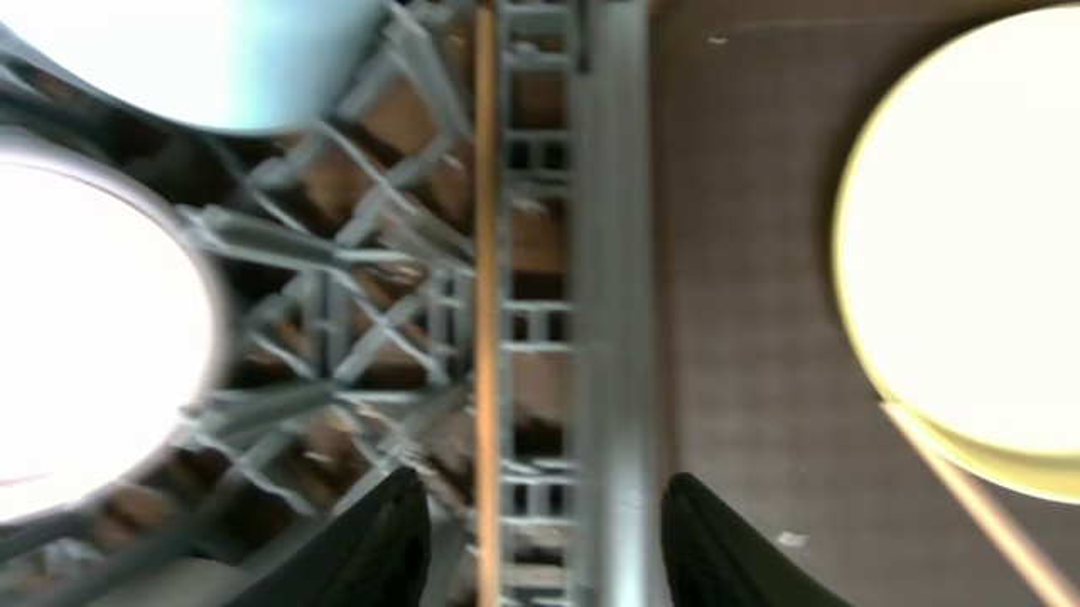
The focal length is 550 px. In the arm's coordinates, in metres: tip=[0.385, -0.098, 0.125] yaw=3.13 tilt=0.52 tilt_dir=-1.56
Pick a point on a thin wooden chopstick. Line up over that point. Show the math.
Thin wooden chopstick: pixel (1006, 533)
Where the gripper would land: (546, 407)
Gap right in the picture ~ 0.188 m
Gap up in the picture ~ -0.051 m
Picture right, in the arm's axes = (cos(yaw), sin(yaw)) = (cos(3.13), sin(3.13)) = (-1.000, 0.012)
Picture up, in the arm's axes = (-sin(yaw), cos(yaw)) = (-0.012, -1.000)
Move = gap right * picture right + gap up * picture up = 0.188 * (-1.000, 0.012) + (-0.051) * (-0.012, -1.000) = (-0.187, 0.053) m
Goal = tip + move = (0.385, -0.098) + (-0.187, 0.053) = (0.198, -0.045) m
Distance to move = sqrt((-0.187)**2 + 0.053**2) = 0.194 m
Lined up before moving (within 0.02 m)? 0.194 >= 0.02, so no
